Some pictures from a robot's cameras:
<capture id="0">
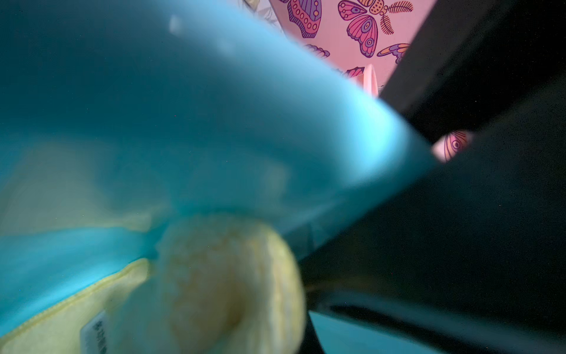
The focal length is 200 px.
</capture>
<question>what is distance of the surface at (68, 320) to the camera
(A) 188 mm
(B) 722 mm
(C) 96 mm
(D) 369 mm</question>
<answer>C</answer>
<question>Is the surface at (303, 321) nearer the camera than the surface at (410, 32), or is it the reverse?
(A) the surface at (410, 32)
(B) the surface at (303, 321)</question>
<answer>B</answer>
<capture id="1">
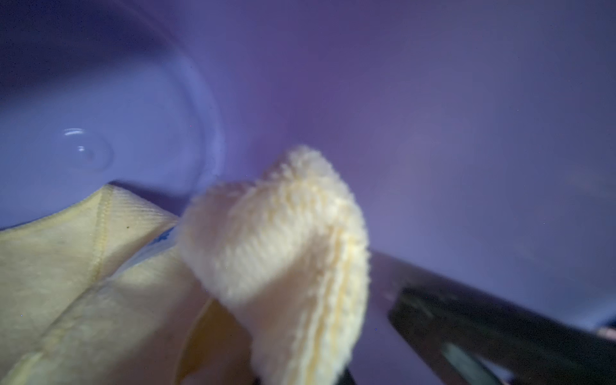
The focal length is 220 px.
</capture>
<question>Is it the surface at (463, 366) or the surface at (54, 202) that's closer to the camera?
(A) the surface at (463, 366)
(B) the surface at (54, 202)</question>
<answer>A</answer>
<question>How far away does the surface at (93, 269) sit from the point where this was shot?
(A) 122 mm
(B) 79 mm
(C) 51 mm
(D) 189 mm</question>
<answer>A</answer>
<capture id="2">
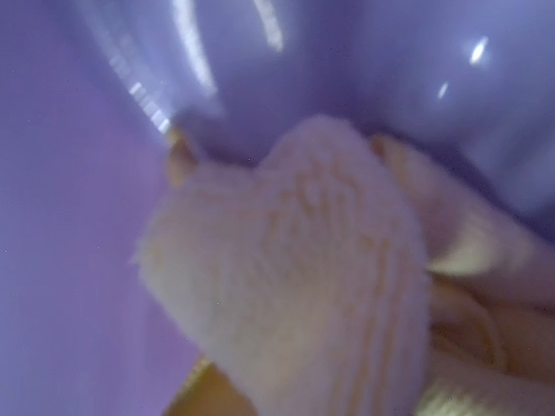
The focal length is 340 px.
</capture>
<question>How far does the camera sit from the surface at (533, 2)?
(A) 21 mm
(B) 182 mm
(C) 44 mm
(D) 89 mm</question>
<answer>C</answer>
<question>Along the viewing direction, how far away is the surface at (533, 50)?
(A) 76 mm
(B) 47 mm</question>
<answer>B</answer>
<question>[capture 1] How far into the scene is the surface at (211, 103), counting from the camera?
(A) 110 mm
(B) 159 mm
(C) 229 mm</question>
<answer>B</answer>
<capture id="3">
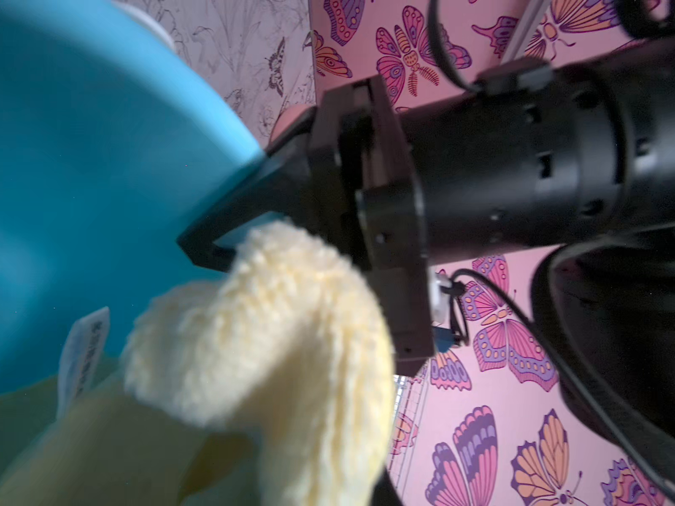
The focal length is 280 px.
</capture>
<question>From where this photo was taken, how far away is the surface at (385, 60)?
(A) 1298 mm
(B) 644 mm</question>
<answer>B</answer>
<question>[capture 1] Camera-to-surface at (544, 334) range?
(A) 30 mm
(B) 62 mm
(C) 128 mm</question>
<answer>B</answer>
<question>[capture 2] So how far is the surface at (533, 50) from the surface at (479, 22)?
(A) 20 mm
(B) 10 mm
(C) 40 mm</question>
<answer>B</answer>
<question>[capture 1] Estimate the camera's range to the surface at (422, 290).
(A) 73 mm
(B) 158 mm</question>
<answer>A</answer>
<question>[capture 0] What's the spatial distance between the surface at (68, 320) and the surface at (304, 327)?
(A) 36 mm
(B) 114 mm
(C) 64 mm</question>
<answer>B</answer>
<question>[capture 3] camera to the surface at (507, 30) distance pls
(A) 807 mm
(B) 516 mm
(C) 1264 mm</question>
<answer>B</answer>
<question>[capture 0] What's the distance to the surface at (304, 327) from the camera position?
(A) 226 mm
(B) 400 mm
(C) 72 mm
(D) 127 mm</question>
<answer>C</answer>
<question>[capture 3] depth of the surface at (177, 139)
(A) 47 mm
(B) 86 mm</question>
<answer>B</answer>
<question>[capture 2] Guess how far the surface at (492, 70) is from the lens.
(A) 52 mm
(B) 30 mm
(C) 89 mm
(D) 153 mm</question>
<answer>A</answer>
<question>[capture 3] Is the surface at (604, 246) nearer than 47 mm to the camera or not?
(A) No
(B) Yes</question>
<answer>A</answer>
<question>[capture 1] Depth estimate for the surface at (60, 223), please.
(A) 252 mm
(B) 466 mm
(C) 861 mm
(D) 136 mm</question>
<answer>D</answer>
